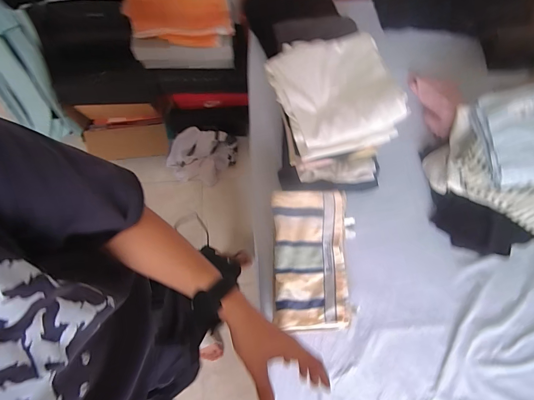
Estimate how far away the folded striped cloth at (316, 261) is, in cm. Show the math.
Endpoints: (307, 190), (314, 331)
Real size: about 34.1 cm
Size in the image = sqrt((314 - 307)^2 + (331 - 190)^2) = 141 px
Focal length: about 300 px
Distance = focal length * real size / size in the image = 300 * 34.1 / 141 = 72.6 cm
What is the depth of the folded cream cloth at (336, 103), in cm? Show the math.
Endpoints: (282, 111), (396, 82)
Real size: about 25.8 cm
Size in the image = sqrt((396 - 282)^2 + (111 - 82)^2) = 118 px
Distance = focal length * real size / size in the image = 300 * 25.8 / 118 = 65.6 cm
